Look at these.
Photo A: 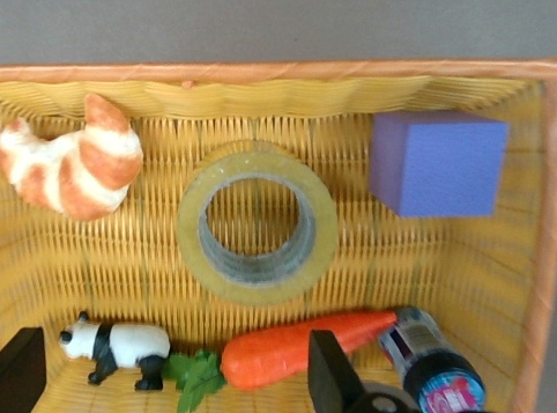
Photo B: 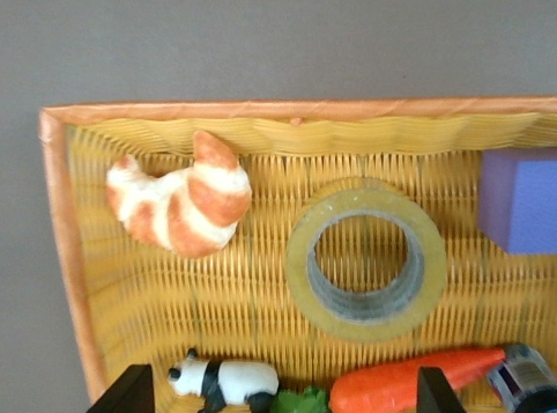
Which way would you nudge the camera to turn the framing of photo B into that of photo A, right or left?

right

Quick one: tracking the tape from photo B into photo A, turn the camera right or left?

left

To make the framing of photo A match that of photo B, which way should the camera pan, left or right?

left

